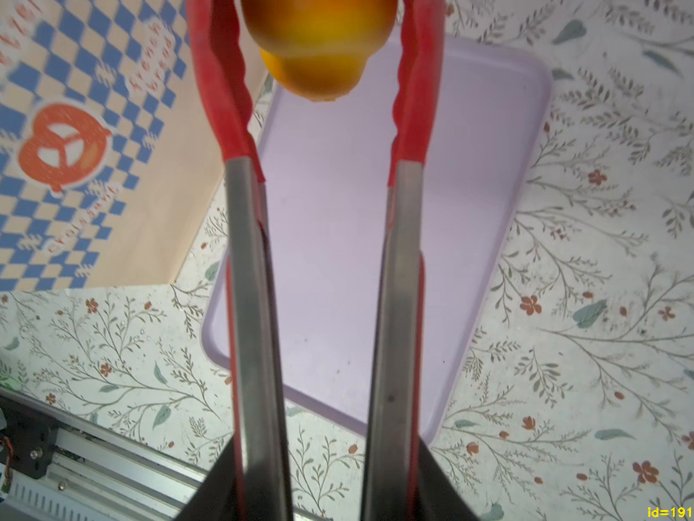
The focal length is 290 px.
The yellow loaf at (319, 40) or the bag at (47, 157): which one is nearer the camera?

The yellow loaf.

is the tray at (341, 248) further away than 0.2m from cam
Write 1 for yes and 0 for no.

1

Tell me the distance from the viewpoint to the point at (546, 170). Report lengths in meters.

0.294m.

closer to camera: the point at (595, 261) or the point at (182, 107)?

The point at (182, 107).

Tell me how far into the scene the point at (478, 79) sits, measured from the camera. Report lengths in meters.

0.298m.

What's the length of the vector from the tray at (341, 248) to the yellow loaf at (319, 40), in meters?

0.232m.

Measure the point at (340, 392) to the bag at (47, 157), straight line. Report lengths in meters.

0.298m.

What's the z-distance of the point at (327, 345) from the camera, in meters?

0.311m.

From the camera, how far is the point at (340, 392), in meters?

0.310m.

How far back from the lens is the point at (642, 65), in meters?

0.286m.

